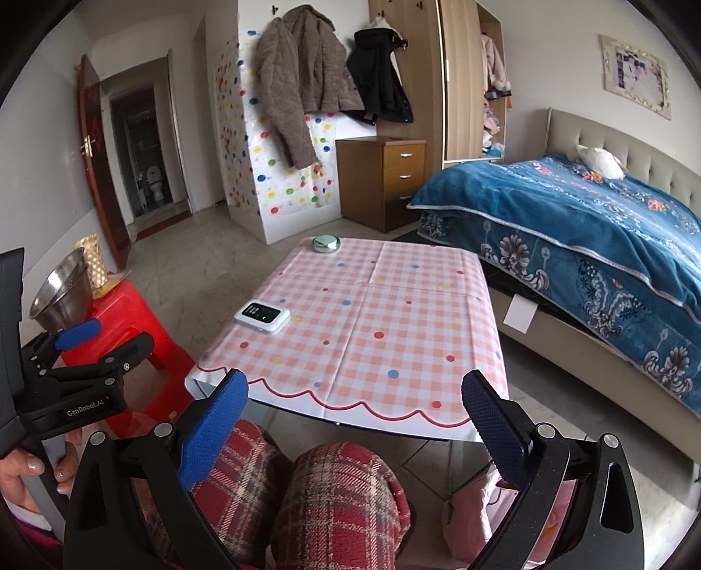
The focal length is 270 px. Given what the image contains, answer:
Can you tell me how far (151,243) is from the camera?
208.1 centimetres

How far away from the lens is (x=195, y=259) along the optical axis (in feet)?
5.381

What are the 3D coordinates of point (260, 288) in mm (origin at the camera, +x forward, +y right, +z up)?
(536, -195, 20)

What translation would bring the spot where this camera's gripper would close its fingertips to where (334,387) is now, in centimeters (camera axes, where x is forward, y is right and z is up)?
(21.0, -2.8, -8.0)

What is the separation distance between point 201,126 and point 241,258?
2018 millimetres

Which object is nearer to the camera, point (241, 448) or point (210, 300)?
point (241, 448)

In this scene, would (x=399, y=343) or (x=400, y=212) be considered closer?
(x=399, y=343)

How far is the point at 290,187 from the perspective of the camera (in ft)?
5.178

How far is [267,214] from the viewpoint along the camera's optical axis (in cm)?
157.5

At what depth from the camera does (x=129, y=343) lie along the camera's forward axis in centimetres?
13.4

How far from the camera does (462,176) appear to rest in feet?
2.061

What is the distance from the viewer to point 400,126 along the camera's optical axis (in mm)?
1589

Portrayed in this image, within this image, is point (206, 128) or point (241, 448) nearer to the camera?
point (241, 448)

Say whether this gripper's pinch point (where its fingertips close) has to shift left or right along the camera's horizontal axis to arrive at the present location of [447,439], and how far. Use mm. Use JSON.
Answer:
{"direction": "right", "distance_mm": 109}

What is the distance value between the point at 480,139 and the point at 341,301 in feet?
6.655

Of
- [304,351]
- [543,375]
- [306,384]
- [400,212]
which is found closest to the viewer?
[306,384]

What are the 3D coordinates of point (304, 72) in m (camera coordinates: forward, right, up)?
(1.113, -0.284, 1.274)

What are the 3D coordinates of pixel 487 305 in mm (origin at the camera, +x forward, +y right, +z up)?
(485, 261, -14)

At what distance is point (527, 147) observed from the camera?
1861 millimetres

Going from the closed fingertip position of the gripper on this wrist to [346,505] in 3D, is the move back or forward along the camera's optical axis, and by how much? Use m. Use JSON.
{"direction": "forward", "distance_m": 0.090}

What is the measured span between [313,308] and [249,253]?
133.3 cm

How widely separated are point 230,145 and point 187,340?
4.360 ft

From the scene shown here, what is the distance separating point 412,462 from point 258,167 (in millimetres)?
1606

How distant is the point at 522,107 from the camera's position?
167.5 cm

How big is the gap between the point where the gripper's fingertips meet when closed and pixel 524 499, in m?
0.097

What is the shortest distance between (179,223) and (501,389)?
3.099 m

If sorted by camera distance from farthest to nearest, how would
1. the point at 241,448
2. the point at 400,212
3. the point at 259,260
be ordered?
the point at 400,212, the point at 259,260, the point at 241,448
